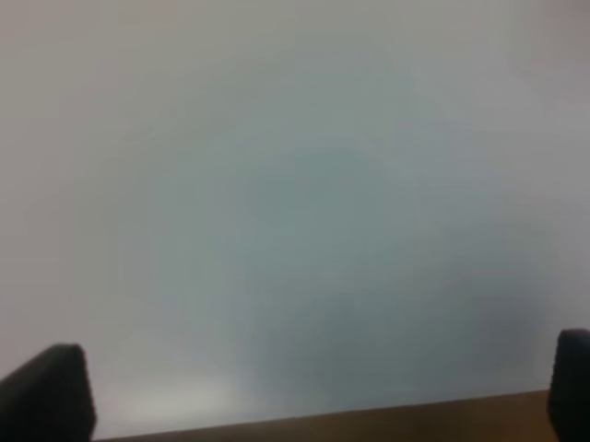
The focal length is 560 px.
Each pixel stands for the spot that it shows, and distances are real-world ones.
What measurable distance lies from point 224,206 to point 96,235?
7.7 cm

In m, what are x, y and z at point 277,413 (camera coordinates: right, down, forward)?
(-0.011, 0.106, 0.312)

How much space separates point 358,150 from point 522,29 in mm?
138

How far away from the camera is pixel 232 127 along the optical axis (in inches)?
13.87

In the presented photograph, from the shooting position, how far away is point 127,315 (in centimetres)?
32.4

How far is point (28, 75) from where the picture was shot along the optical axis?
0.358 meters

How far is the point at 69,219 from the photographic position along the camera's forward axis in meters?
0.337

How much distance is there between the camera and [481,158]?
350 mm

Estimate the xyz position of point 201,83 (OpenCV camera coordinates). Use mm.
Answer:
(-61, -88, 359)

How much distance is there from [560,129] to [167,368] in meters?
0.279

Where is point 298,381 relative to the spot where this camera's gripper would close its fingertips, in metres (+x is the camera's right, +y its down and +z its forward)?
(-0.002, 0.060, 0.196)

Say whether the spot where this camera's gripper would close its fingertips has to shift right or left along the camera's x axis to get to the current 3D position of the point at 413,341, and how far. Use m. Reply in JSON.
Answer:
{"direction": "right", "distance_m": 0.064}

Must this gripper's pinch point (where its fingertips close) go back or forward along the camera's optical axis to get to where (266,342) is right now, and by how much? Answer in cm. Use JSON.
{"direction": "forward", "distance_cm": 20.1}

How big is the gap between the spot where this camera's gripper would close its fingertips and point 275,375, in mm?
205

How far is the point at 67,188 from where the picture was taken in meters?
0.341

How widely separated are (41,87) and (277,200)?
16.6 cm

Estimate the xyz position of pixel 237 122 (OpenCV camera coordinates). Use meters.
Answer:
(-0.037, -0.063, 0.353)

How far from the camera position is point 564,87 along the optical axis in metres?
0.362

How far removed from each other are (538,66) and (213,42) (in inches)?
8.28

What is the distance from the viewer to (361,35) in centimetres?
36.8

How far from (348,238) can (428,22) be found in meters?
0.155

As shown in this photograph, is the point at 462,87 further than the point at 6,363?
Yes

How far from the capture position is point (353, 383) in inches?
12.47
